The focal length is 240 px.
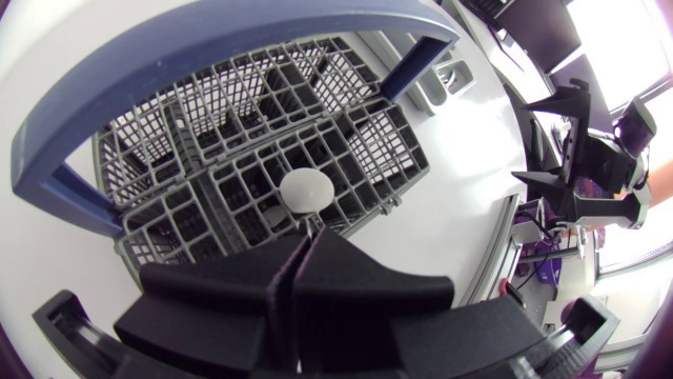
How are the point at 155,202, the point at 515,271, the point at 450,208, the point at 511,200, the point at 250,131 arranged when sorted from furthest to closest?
the point at 515,271 > the point at 511,200 > the point at 450,208 > the point at 250,131 > the point at 155,202

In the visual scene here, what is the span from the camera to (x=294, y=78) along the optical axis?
165mm

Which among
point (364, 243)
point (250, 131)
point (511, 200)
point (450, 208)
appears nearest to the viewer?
point (250, 131)

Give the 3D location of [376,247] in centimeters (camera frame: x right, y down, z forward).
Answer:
(6.2, 9.4, 27.9)

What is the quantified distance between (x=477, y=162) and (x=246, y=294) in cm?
51.0

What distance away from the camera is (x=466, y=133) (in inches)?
17.16

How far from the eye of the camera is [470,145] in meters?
0.43

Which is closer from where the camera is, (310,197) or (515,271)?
(310,197)

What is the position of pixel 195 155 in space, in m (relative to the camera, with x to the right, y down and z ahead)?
(-0.074, -0.009, 0.120)

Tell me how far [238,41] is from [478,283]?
0.44 meters

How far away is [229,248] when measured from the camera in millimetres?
116

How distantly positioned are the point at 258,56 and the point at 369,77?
9.5 centimetres

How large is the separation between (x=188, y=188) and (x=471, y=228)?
1.394 ft

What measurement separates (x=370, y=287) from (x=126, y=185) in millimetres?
133

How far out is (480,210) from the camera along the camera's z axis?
0.39m

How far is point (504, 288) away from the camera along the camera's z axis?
11.59 inches

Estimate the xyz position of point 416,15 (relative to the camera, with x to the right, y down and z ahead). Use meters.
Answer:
(0.034, -0.058, 0.070)

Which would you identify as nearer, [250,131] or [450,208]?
[250,131]

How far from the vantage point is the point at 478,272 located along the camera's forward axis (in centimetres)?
33.3

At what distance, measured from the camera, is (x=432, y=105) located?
35.5cm

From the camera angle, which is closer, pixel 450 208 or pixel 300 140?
pixel 300 140

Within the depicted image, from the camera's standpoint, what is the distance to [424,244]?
1.012 ft

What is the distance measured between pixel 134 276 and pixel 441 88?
1.601 feet
